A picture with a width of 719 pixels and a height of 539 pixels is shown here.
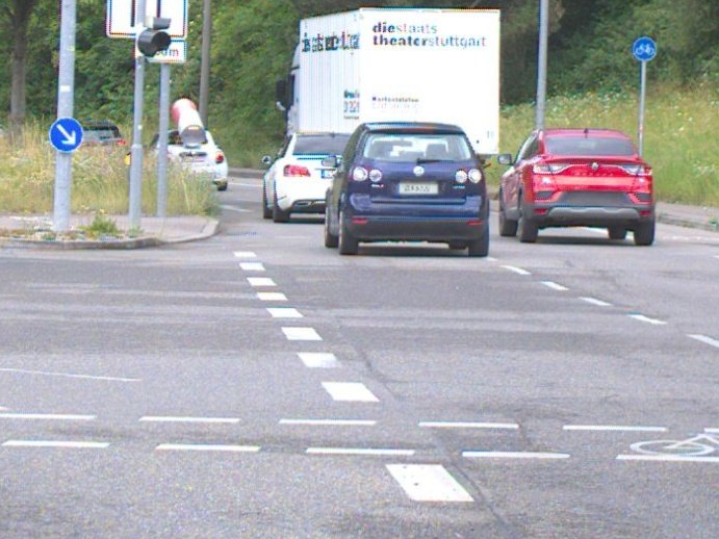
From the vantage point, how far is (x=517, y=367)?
74.3 ft

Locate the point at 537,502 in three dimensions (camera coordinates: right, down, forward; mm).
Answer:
(700, 908, 14119)

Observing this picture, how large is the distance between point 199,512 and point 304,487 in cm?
130

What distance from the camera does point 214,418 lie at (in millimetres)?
18189

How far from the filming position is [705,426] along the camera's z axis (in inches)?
723

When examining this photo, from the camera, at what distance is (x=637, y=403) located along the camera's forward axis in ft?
65.1

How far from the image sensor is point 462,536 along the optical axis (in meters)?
13.0

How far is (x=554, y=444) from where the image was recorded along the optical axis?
1684 cm

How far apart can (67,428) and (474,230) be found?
23.3 metres

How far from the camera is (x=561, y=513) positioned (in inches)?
544

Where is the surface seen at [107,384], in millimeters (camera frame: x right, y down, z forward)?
(-1457, 661, 20607)

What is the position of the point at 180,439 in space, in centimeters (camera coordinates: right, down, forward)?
(-85, 80, 1687)

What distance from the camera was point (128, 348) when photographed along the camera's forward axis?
947 inches

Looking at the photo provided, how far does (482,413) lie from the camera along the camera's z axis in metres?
18.7
